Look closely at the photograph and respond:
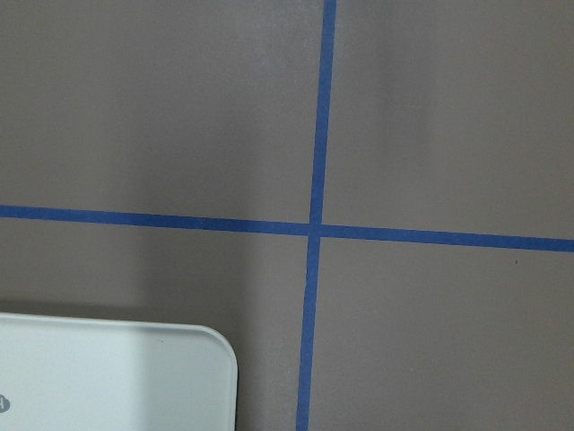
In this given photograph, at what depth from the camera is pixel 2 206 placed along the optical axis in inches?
13.54

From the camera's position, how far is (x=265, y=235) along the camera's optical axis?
341mm

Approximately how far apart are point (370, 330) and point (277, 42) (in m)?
0.25

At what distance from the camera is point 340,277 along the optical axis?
1.118ft

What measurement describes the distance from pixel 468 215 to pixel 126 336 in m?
0.30

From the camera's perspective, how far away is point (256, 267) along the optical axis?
34.2 centimetres

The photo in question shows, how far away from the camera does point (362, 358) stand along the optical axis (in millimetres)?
343

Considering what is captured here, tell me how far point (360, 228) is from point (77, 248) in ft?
0.77

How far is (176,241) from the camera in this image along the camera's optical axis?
13.47 inches

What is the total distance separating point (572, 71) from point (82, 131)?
15.81 inches

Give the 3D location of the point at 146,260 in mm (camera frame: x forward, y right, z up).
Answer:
(343, -116, -39)

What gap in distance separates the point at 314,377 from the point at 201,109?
240mm

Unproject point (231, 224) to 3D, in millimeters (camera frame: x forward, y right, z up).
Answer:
(341, -46, -9)

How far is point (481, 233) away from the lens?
1.107 ft

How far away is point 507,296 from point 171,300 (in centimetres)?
27.6

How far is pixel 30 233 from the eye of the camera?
1.129 feet

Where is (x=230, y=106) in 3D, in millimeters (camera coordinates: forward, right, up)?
(338, -46, 88)

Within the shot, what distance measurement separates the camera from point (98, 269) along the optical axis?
1.128 feet
